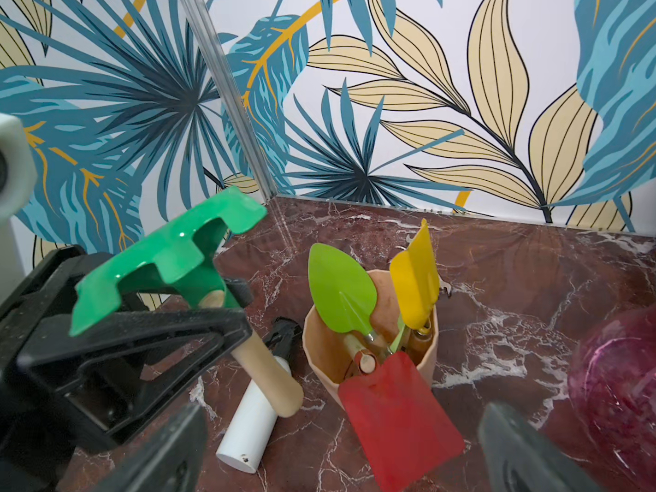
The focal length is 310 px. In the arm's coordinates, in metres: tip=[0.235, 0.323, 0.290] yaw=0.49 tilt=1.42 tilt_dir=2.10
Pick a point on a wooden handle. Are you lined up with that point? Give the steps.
Wooden handle: pixel (281, 389)
Going straight down, the gripper lands: below the picture
Gap right in the picture ≈ -0.058 m
Gap up in the picture ≈ 0.058 m
Picture right, in the arm's axes = (cos(yaw), sin(yaw)) = (cos(0.49), sin(0.49)) = (0.882, 0.471)
Picture up, in the arm's axes = (-sin(yaw), cos(yaw)) = (-0.471, 0.882)
Move = gap right × picture right + gap up × picture up = -0.058 × (0.882, 0.471) + 0.058 × (-0.471, 0.882) = (-0.078, 0.024) m
New position = tip + move = (0.235, 0.323) + (-0.078, 0.024) = (0.157, 0.347) m
Length of the move = √((-0.078)² + 0.024²) = 0.082 m
Lined up (within 0.02 m)? 0.082 ≥ 0.02, so no
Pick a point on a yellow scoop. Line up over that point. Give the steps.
Yellow scoop: pixel (413, 266)
Going straight down, the gripper lands: below the picture
Gap right in the picture ≈ 0.038 m
Gap up in the picture ≈ 0.148 m
Picture right, in the arm's axes = (cos(yaw), sin(yaw)) = (cos(0.49), sin(0.49)) = (0.882, 0.471)
Picture up, in the arm's axes = (-sin(yaw), cos(yaw)) = (-0.471, 0.882)
Move = gap right × picture right + gap up × picture up = 0.038 × (0.882, 0.471) + 0.148 × (-0.471, 0.882) = (-0.036, 0.148) m
New position = tip + move = (0.235, 0.323) + (-0.036, 0.148) = (0.199, 0.471) m
Length of the move = √((-0.036)² + 0.148²) = 0.152 m
Lined up to begin with (within 0.02 m)? 0.152 ≥ 0.02, so no
